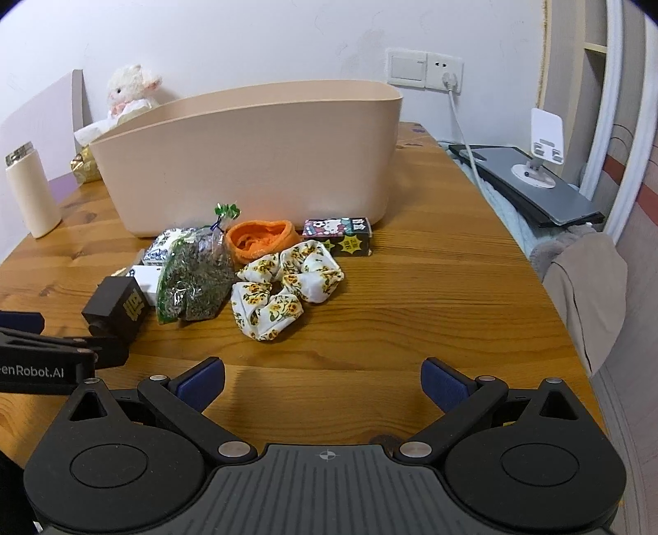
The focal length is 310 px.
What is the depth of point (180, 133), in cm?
18.9
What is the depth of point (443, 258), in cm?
24.1
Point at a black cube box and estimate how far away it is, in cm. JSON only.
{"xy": [117, 307], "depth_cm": 17.2}
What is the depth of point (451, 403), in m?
0.101
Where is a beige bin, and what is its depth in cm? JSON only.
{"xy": [255, 161], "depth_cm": 21.0}
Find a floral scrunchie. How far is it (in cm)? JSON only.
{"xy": [284, 284], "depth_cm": 19.8}
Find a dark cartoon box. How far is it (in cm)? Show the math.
Location: (339, 237)
Opposite edges: (303, 236), (371, 236)
Size in the image = 371 - 303 = 68 px
True size ≈ 5.2 cm
Distance from the camera = focal length × true size / size in the image = 310 × 5.2 / 68 = 23.7 cm
